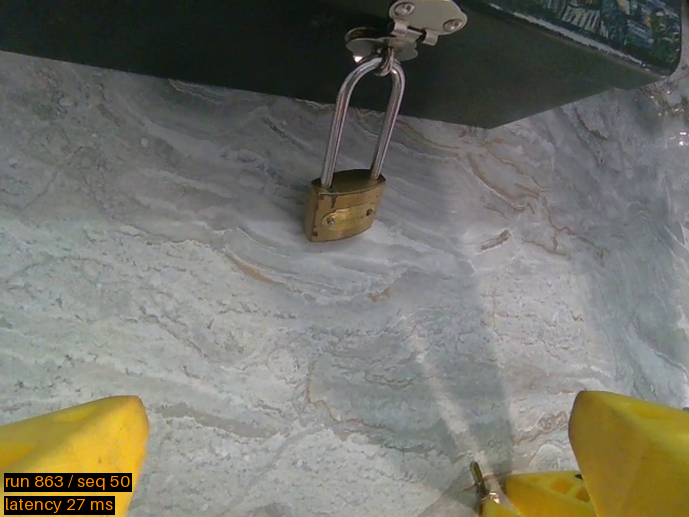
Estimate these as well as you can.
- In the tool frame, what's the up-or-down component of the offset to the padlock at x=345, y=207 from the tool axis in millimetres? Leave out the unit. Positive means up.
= +20
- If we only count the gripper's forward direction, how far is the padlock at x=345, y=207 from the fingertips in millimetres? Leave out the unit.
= 84
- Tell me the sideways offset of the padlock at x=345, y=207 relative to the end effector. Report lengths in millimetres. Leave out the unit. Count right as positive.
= -4
